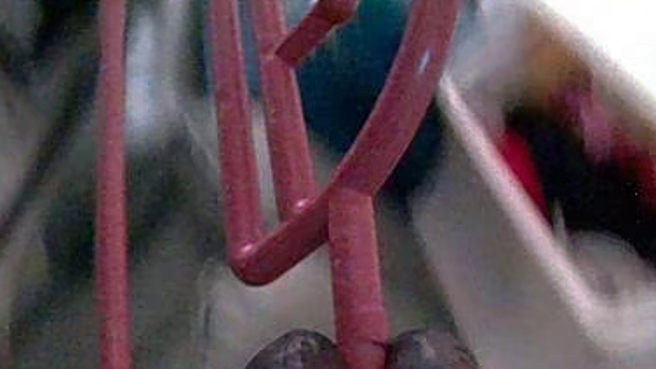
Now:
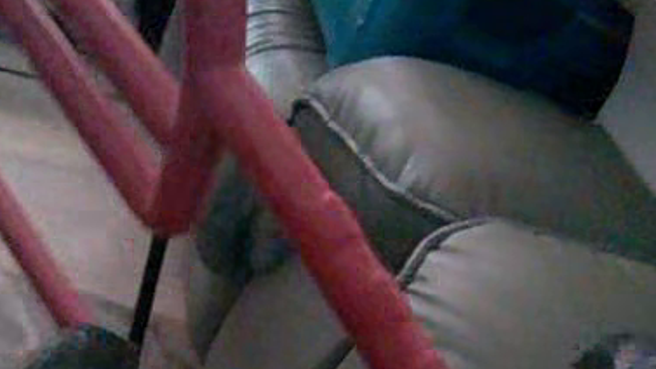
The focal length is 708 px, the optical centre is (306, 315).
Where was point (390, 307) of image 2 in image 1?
moved
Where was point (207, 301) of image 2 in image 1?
[41, 291]
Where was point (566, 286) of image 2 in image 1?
hidden
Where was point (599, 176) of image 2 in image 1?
[399, 243]
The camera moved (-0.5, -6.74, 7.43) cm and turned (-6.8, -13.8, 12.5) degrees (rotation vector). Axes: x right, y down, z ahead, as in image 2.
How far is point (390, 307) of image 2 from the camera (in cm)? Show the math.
Match in image 1: it moved, so can't triangulate
Depth by eye ≈ 9.2 cm
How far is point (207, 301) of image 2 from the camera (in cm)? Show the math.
Match in image 1: (41, 291)
Lens distortion: small
With the camera's turn undone = (41, 291) rotated by (6.8, 13.8, -12.5) degrees = (213, 248)
Shift in y = 248 - 301 = -53 px
Pixels from centre = 248 - 315 = -67 px
Depth = (focal length × move down - pixels from centre × move ahead) / shift = (708 × (-6.74) - (-67) × 7.43) / (-53) = (-4771.92 - (-497.81)) / (-53) = -4274.11 / (-53) = 80.6 cm
